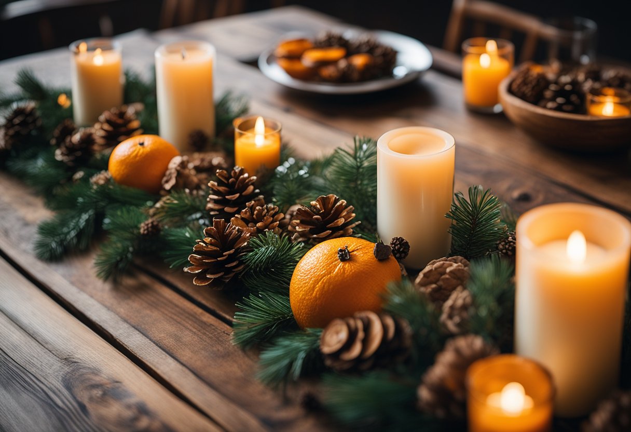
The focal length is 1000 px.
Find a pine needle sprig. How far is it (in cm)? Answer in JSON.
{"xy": [475, 223], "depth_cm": 87.0}
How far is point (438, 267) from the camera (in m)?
0.819
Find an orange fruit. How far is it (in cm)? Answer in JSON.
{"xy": [339, 282], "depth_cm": 80.5}
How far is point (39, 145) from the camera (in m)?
1.191
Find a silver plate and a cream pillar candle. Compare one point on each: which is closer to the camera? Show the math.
Silver plate: at (401, 70), depth ≈ 139.3 cm
Cream pillar candle: at (415, 190), depth ≈ 86.7 cm
Depths: 86.7 < 139.3
Closer: cream pillar candle
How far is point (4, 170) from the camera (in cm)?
118.2
